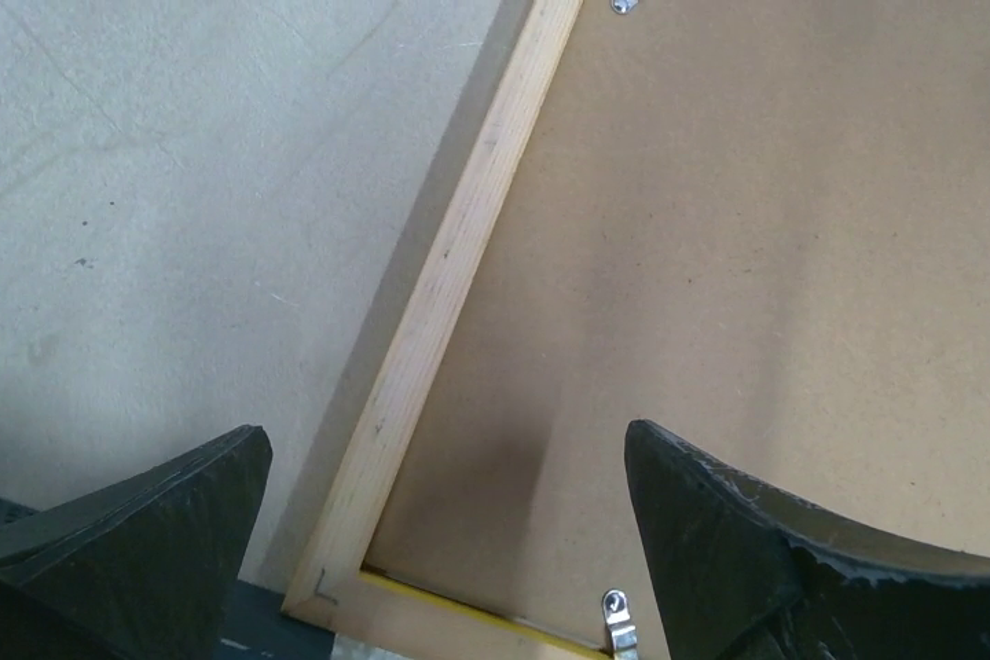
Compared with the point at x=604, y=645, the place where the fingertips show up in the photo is higher.
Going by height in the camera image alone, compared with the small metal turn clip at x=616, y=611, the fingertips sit higher.
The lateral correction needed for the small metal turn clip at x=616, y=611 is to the right.
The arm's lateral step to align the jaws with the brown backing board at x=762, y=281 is 10.8 cm right.
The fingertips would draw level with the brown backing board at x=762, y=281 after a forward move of 7.3 cm.
